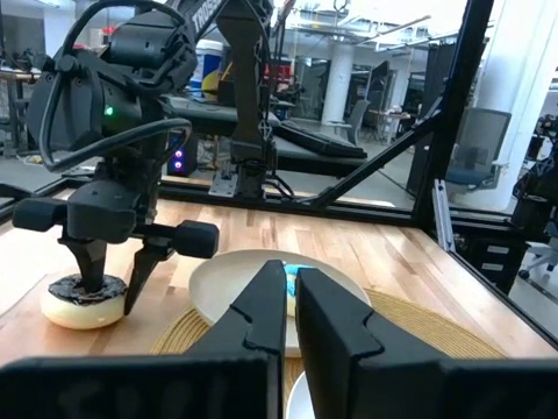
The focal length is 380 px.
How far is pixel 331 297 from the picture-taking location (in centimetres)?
8.1

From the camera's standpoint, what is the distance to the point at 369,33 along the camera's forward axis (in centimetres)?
427.8

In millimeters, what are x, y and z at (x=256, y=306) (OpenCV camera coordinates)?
(-5, 19, 74)

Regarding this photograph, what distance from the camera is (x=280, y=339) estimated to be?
63mm

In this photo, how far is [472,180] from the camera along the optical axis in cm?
363.1

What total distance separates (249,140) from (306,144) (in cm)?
40.1

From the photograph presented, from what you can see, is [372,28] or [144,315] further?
[372,28]

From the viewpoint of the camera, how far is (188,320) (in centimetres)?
38.1

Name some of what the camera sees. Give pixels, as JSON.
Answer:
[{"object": "table", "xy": [13, 361]}]

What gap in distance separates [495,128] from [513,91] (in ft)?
1.12

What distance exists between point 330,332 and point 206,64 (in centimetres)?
150.5

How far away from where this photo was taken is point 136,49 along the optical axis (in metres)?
0.30

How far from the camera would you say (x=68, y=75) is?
0.26 metres

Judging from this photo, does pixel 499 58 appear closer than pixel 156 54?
No

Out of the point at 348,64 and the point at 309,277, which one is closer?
the point at 309,277

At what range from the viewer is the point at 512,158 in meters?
3.54

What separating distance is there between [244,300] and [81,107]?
0.24 meters

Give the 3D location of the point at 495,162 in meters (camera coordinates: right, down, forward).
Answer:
(2.036, -0.442, 3.631)
